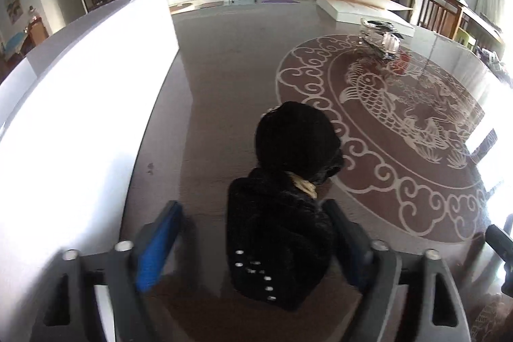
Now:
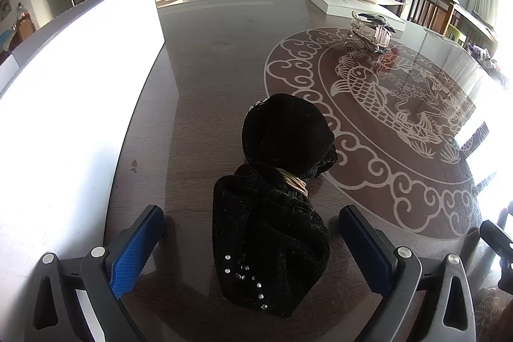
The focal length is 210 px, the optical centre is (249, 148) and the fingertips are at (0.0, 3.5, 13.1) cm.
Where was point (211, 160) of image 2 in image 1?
[225, 164]
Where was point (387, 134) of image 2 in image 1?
[394, 140]
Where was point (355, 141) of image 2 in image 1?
[362, 147]
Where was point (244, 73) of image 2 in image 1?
[256, 81]
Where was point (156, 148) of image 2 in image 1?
[172, 151]
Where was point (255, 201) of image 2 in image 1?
[265, 202]
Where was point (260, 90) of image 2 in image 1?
[272, 97]
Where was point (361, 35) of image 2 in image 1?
[370, 42]
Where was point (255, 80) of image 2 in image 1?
[267, 88]
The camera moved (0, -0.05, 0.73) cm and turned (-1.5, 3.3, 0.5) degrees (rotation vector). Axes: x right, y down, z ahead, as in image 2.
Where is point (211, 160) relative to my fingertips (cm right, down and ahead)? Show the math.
Match in image 1: (225, 164)
Lens distortion: small
Without the rotation = (225, 164) rotated by (1.5, -3.3, -0.5) degrees = (213, 159)
Disparity in x = 213 - 211 = 2 px, too small to triangulate
Estimated depth: about 13.6 cm
Right of the camera = (x - centre x) * depth / focal length = (211 - 249) * 13.6 / 210 = -2.5 cm
Down from the camera = (y - centre y) * depth / focal length = (160 - 148) * 13.6 / 210 = 0.8 cm
From the fingertips = (right, down, depth) - fingertips = (-2.5, 0.8, 13.6) - (0.0, 3.5, 13.1) = (-2.5, -2.7, 0.5) cm
Between the fingers? no
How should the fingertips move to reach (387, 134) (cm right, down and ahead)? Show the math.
Match in image 1: (394, 140)
Lens distortion: too large to triangulate
Estimated depth: about 14.7 cm
Right of the camera: about 11.5 cm
Down from the camera: about -1.1 cm
From the fingertips = (right, down, depth) - fingertips = (11.5, -1.1, 14.7) - (0.0, 3.5, 13.1) = (11.5, -4.6, 1.6) cm
Between the fingers? no
